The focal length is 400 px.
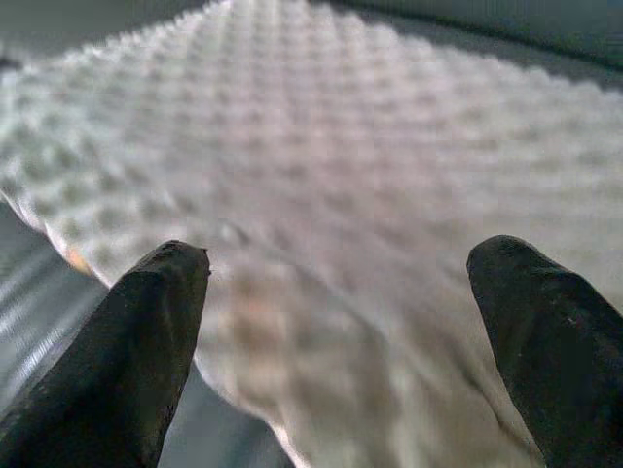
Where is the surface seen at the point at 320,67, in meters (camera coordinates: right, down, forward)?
(0.006, -0.097, 0.237)

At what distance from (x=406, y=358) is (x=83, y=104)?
0.20 meters

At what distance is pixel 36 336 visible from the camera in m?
0.18

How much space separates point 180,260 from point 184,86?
0.17 m

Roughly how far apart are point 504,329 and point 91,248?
138 millimetres

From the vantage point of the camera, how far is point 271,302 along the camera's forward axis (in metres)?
0.12

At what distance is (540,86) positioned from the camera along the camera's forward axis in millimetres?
215

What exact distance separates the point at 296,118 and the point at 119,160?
0.09 m

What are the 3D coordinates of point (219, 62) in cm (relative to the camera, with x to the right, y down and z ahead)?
(-5.7, -10.3, 24.2)

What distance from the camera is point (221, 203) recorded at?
0.16 m

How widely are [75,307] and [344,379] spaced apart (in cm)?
14.6

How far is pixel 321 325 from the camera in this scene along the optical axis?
0.12 metres

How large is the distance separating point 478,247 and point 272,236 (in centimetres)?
7.2

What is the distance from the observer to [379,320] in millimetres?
117

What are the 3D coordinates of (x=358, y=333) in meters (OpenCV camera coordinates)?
(0.014, 0.030, 0.115)

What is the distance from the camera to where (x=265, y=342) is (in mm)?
115

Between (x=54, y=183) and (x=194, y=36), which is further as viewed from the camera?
(x=194, y=36)

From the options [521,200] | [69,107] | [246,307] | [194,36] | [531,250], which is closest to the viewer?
[531,250]

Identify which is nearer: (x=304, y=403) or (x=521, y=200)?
(x=304, y=403)

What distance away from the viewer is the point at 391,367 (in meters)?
0.11

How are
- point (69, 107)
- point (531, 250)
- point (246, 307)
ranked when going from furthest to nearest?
point (69, 107)
point (246, 307)
point (531, 250)

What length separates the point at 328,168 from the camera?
17.8cm

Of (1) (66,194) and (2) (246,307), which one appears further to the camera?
(1) (66,194)
